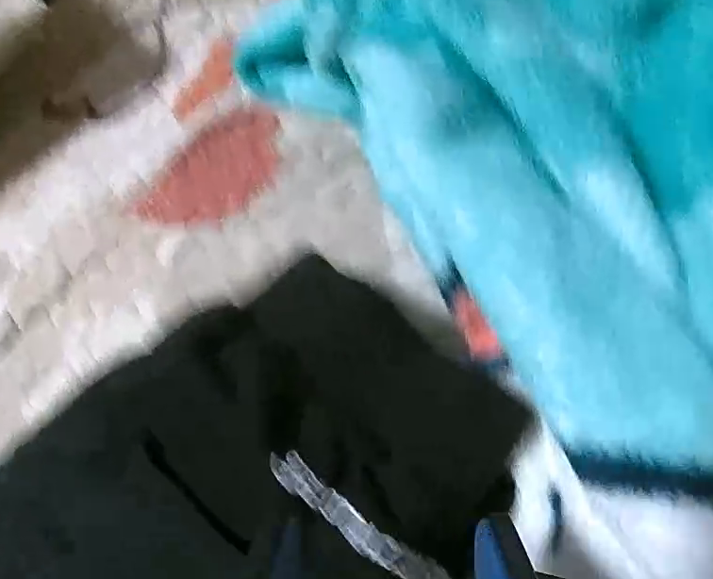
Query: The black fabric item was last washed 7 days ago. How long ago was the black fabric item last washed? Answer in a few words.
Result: 7 days ago
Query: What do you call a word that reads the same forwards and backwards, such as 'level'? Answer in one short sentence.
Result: It is called a palindrome.
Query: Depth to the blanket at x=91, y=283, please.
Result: Somewhere near 314mm.
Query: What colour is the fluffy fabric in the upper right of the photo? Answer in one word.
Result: Turquoise
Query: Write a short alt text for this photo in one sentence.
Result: A blurry close-up of black fabric and a fluffy turquoise cloth on a pale quilted cover with reddish patches.
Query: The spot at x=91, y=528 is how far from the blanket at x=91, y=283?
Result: Around 150mm, point to point.
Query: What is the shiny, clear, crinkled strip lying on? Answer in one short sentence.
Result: It is lying on the black fabric.
